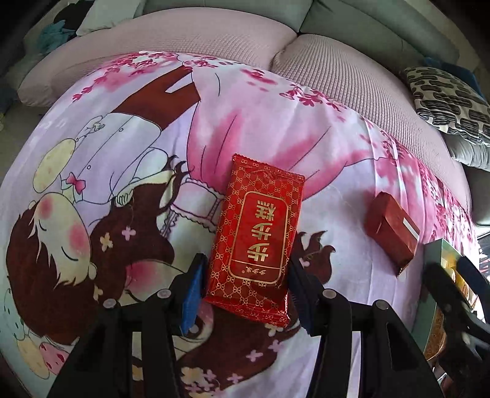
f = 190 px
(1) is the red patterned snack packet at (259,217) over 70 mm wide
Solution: no
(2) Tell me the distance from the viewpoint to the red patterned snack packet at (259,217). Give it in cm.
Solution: About 12.1 cm.
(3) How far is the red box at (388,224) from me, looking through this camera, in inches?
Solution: 4.9 in, roughly.
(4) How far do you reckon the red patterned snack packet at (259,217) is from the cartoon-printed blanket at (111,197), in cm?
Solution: approx 11.1 cm
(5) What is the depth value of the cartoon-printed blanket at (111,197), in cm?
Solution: The cartoon-printed blanket at (111,197) sits about 11.6 cm away.
